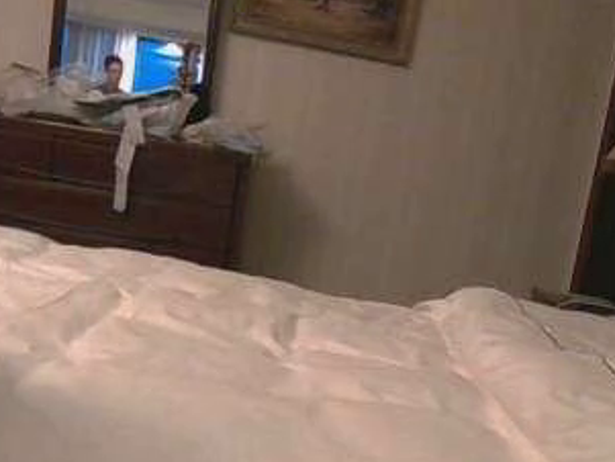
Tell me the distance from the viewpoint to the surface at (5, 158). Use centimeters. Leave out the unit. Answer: 327.4
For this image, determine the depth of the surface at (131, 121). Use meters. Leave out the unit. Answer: 3.261
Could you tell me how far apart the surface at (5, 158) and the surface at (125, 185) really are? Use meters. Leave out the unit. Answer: 0.486
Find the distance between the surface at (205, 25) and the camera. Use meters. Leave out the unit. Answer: 3.712
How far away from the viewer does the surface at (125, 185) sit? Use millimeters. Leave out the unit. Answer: 3248
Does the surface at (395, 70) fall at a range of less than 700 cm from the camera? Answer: yes
